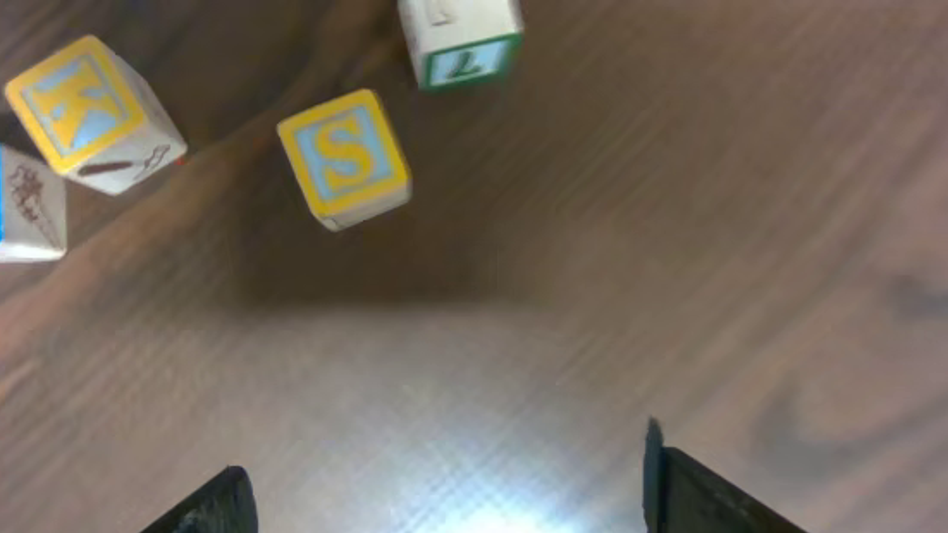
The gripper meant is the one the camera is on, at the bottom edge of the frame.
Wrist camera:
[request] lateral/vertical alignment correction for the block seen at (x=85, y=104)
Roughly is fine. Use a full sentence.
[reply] Centering the claw on the block seen at (x=85, y=104) means moving it 4 inches to the left and 2 inches up.
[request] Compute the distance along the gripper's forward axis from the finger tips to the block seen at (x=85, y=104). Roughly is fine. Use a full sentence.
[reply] Measured along the approach axis, the fingertips are short of the block seen at (x=85, y=104) by 4 inches.
